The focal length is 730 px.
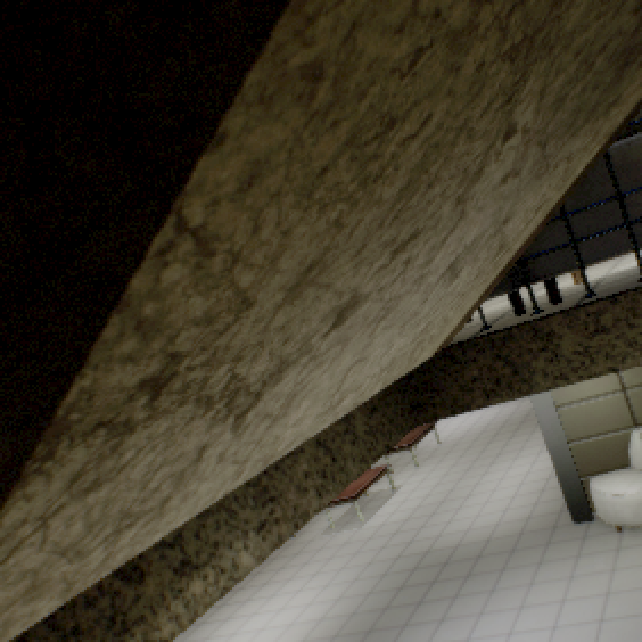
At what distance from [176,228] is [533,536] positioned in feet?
31.6

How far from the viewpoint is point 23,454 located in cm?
86

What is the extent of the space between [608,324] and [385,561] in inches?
345

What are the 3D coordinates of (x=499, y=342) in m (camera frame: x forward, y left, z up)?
(3.03, -0.77, -0.09)

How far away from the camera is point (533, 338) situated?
9.68 feet

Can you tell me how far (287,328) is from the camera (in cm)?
126

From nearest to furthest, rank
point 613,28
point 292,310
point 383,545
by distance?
point 292,310 → point 613,28 → point 383,545

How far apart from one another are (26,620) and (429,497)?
12.2m

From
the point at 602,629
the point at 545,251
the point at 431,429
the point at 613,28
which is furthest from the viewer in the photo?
the point at 431,429

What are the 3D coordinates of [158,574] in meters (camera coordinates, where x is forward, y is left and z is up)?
(1.91, 0.39, -0.64)

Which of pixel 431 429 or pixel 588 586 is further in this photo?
pixel 431 429

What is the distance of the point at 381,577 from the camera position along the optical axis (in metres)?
10.2

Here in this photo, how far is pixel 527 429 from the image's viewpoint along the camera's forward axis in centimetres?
1485

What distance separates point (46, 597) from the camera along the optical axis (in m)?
1.31

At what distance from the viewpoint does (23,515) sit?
3.23ft

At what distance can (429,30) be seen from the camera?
33.5 inches

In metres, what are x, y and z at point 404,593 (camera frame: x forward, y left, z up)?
(9.38, -1.12, -3.58)

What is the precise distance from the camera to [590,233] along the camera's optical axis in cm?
308

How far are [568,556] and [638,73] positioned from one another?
7558mm

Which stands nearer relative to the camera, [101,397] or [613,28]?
[101,397]

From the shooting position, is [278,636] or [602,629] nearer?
[602,629]

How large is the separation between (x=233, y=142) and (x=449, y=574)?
948 centimetres

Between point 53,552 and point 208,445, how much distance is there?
32 centimetres
